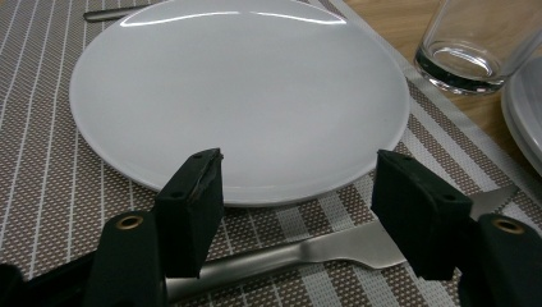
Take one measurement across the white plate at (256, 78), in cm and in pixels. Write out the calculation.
Actual size ~ 20.6 cm
Opposite edges: (70, 102), (408, 102)
Size in pixels = 408 - 70 = 338 px
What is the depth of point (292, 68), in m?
0.240
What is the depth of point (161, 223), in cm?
6.9
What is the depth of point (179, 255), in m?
0.070
